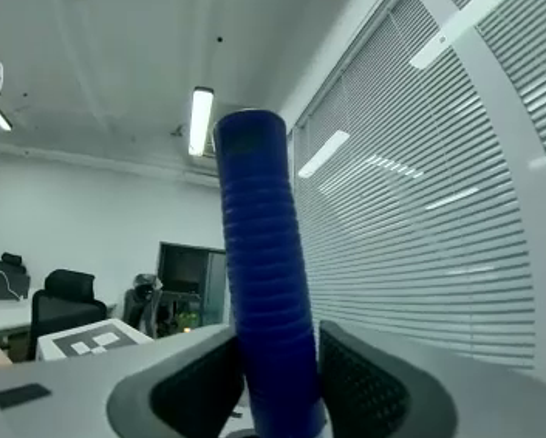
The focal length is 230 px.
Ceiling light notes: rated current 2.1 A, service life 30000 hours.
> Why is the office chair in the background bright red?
It isn't red; it's black.
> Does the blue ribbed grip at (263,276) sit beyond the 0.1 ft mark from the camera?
yes
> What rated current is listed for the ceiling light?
The ceiling light's rated current is listed as 2.1 A.
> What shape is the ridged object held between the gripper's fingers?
It is a long cylinder.
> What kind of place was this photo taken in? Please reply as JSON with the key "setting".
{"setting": "indoor office or lab"}
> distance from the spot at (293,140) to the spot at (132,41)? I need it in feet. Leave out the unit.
7.7
